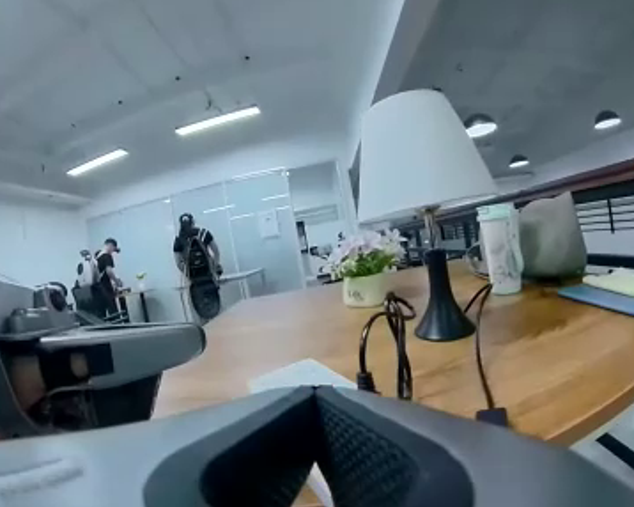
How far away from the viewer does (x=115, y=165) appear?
4.46 metres

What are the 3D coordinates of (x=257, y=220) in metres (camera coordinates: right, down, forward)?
(-0.988, -0.546, 4.372)

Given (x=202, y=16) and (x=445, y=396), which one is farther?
(x=202, y=16)

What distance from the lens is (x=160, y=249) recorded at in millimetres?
4344

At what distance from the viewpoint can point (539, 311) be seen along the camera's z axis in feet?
1.22

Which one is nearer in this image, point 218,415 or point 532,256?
point 218,415

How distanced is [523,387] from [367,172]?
32.4 centimetres

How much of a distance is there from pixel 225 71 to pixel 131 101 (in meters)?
1.60

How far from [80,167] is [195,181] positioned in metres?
1.97

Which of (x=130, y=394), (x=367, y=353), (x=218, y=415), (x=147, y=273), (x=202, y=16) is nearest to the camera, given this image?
(x=218, y=415)

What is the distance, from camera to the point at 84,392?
0.443 ft

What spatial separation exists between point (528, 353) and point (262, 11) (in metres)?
3.68

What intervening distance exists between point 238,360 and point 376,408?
16.49 inches

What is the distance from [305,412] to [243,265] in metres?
4.40

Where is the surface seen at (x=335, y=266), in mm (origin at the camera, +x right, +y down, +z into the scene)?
(45, 33, 648)

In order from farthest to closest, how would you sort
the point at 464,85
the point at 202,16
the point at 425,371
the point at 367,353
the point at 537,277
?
1. the point at 464,85
2. the point at 202,16
3. the point at 537,277
4. the point at 367,353
5. the point at 425,371

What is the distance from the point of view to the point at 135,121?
150.90 inches

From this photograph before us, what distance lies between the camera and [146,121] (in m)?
3.94

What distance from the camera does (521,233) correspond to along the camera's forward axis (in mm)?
531

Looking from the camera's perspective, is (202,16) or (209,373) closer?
(209,373)

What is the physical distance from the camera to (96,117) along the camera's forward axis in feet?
11.20

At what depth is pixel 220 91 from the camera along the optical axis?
3.70 meters

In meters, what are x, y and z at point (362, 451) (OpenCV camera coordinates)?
(0.014, 0.063, 0.073)
